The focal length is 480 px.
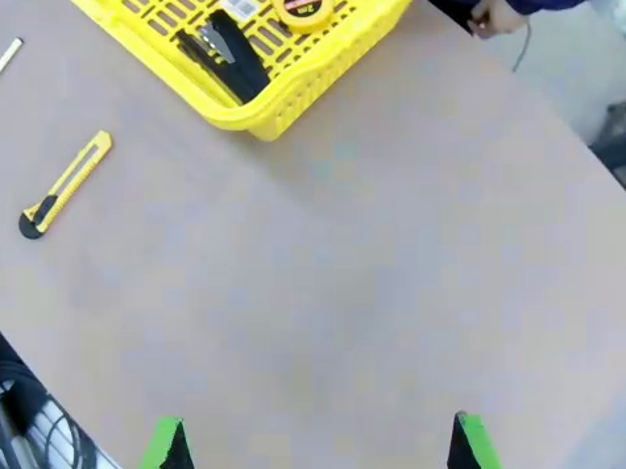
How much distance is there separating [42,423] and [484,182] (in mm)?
673

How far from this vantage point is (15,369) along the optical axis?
0.58m

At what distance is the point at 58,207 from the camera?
0.46 meters

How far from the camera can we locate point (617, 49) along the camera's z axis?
1.42 m

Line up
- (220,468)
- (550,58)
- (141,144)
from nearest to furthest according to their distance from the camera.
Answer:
1. (220,468)
2. (141,144)
3. (550,58)

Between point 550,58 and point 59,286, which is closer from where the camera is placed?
point 59,286

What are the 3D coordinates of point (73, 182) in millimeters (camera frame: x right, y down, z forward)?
(-253, -59, 462)

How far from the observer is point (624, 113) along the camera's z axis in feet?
4.29

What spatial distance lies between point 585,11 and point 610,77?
0.27m

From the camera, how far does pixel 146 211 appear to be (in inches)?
18.40

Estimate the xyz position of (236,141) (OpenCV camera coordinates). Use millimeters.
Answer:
(-76, -94, 471)

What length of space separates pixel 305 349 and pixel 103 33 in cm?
42.3

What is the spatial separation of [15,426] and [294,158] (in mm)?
545

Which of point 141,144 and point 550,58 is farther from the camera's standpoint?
point 550,58

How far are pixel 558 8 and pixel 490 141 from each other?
0.34 m

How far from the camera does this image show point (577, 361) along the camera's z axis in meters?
0.44

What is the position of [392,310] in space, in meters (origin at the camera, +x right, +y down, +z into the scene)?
(0.076, 0.072, 0.451)

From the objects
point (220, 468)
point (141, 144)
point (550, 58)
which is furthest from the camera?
point (550, 58)

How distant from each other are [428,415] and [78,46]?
0.56m

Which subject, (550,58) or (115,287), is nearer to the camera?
(115,287)

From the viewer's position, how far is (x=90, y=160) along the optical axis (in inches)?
18.25

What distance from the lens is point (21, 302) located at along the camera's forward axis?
46.2 cm

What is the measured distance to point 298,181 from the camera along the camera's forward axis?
46.5 cm
